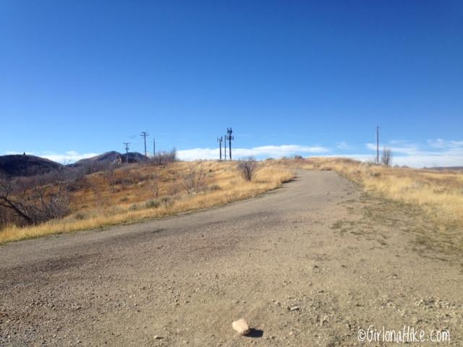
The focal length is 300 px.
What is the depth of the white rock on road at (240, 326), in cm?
391.6
